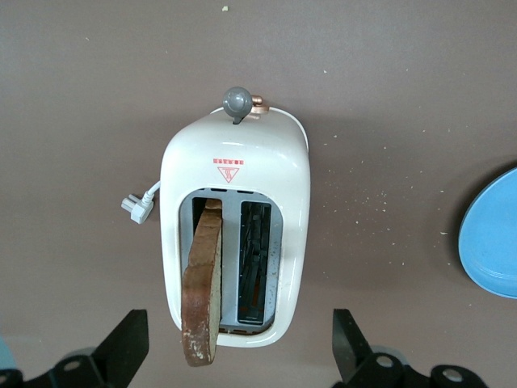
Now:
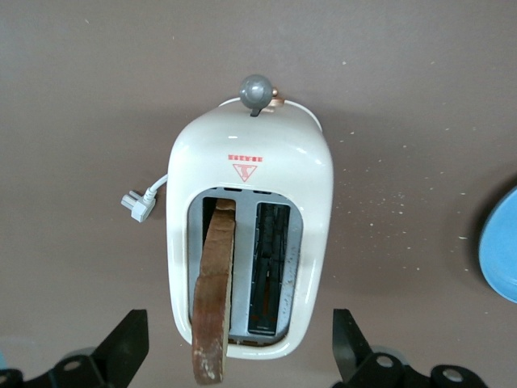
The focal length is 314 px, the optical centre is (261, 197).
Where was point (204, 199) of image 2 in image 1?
[194, 199]
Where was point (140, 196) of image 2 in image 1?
[139, 199]
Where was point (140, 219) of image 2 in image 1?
[139, 221]
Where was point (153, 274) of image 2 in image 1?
[153, 273]
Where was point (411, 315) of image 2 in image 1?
[399, 309]
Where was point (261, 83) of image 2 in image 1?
[241, 94]
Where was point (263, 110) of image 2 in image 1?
[248, 117]
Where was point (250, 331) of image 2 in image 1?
[239, 320]
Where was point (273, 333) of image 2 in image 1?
[261, 322]
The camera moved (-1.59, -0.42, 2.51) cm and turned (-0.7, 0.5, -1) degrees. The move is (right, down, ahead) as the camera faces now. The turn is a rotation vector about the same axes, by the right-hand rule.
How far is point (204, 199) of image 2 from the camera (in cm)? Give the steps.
Same point in image 1: (194, 199)
Lens distortion: small
Without the rotation = (194, 199) rotated by (0.7, -0.5, 1) degrees = (191, 194)
Disparity in x = 191 - 204 = -13 px
Pixels from centre = 191 - 261 = -70 px
Depth = (focal length * move right - pixels from centre * move ahead) / disparity = (314 * (-1.59) - (-70) * 2.51) / (-13) = (-499.26 - (-175.7)) / (-13) = -323.56 / (-13) = 24.9 cm
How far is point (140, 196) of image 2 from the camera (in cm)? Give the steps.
Same point in image 1: (139, 199)
Lens distortion: small
Without the rotation = (139, 199) rotated by (0.7, -0.5, 1) degrees = (136, 193)
Disparity in x = 136 - 140 = -4 px, too small to triangulate
Estimated depth ≈ 41.3 cm
